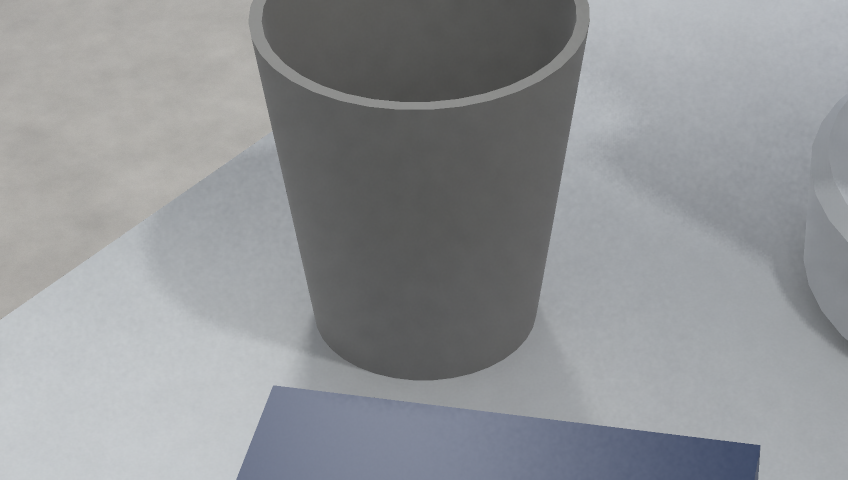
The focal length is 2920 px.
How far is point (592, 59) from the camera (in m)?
0.79
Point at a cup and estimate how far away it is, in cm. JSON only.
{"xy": [421, 179], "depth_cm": 64.1}
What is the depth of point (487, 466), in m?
0.59
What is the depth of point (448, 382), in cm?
68.6
